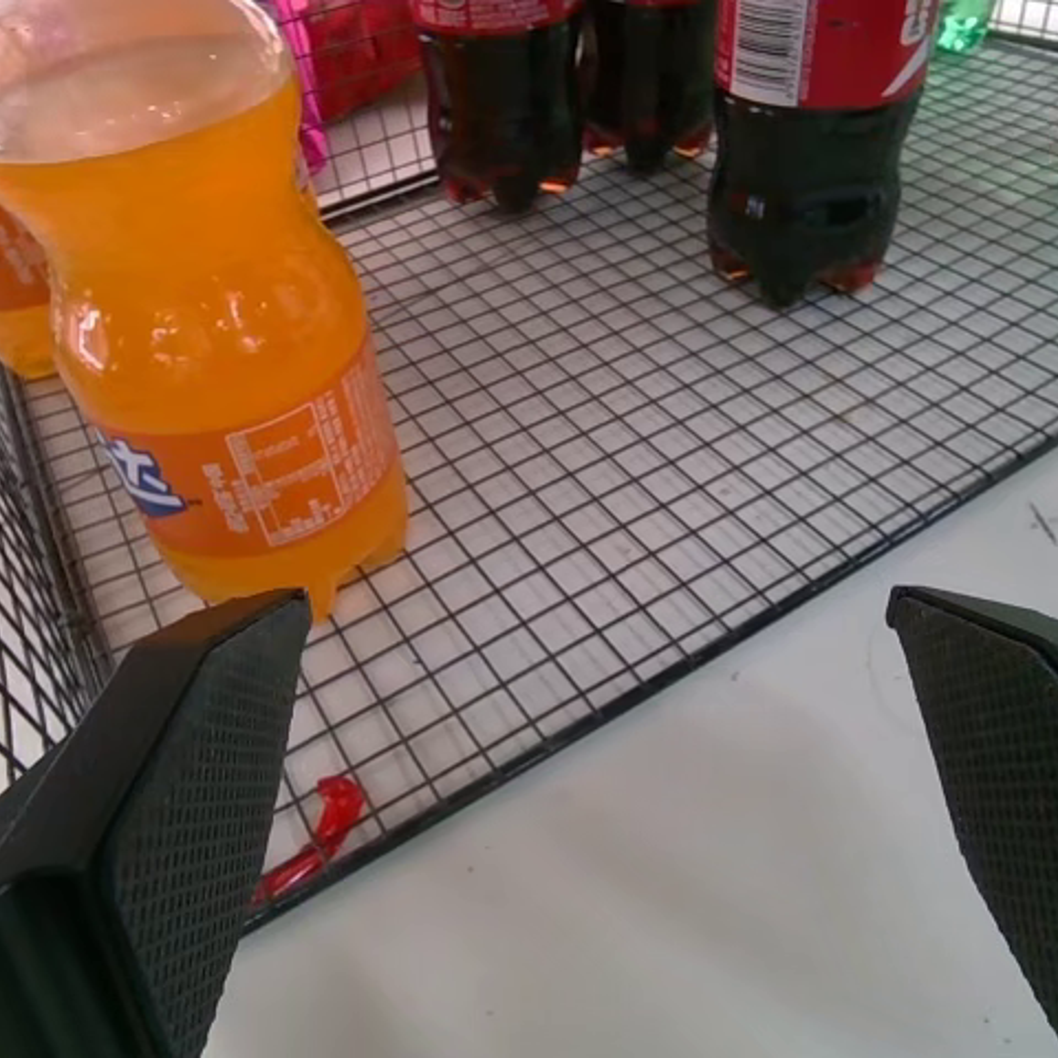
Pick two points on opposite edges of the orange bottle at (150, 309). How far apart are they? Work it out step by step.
Physical span ≈ 5.9 cm
Edge pixels: (55, 356), (325, 225)
Span in the image = √((325 − 55)² + (356 − 225)²) = 300 px
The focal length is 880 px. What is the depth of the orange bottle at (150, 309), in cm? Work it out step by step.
Depth = focal length × physical span ÷ span in the image = 880 × 5.9 ÷ 300 = 17.3 cm
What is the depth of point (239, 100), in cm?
14.5
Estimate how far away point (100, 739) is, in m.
0.068
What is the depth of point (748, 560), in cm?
21.6
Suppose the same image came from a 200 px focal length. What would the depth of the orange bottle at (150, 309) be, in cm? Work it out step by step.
Depth = focal length × physical span ÷ span in the image = 200 × 5.9 ÷ 300 = 3.9 cm
